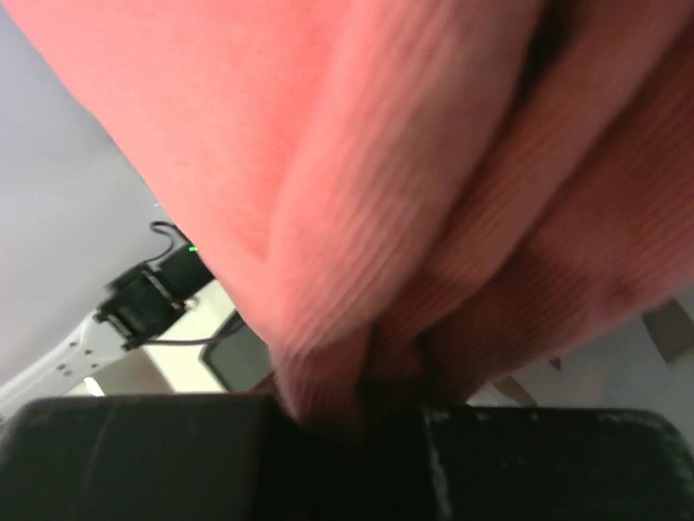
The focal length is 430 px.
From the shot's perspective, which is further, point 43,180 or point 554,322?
point 43,180

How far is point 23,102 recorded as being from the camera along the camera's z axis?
58.6 centimetres

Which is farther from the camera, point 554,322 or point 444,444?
point 554,322

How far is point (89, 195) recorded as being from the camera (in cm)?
72.0

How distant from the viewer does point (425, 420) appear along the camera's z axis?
34mm

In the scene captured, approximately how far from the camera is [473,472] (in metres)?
0.030

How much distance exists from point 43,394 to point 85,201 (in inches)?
14.42

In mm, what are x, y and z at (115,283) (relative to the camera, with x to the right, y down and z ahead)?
(-296, 20, 522)

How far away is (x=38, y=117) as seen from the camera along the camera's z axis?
60.8 cm

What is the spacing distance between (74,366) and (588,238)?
0.569 meters

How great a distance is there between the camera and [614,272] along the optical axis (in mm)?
74

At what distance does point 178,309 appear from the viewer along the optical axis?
0.538 metres

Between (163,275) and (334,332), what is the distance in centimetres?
52.8

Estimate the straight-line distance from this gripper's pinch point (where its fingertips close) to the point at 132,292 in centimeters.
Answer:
45.0

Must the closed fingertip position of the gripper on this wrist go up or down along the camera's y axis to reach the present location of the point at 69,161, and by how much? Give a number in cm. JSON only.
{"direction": "up", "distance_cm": 18.6}

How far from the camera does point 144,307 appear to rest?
515mm

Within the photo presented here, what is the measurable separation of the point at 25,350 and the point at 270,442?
38.52 inches

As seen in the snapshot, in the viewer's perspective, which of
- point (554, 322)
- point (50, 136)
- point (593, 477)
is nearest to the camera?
point (593, 477)

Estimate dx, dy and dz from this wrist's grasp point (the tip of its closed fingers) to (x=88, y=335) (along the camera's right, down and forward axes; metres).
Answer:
(-0.310, 0.062, 0.343)

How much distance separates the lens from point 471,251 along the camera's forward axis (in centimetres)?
6.9

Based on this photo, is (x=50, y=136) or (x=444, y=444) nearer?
(x=444, y=444)

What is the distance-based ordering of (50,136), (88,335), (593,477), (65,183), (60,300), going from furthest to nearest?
(60,300)
(65,183)
(50,136)
(88,335)
(593,477)

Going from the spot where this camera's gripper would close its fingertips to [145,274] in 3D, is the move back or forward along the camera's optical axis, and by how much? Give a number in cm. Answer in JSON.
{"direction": "forward", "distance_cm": 37.4}

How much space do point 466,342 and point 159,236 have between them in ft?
2.915

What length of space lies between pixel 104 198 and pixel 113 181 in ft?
0.111

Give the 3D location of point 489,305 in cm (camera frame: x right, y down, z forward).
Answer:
(2.5, 0.7, 8.0)

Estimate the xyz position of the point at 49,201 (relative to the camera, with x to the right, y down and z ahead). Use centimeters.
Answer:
(-49.7, -10.7, 68.3)
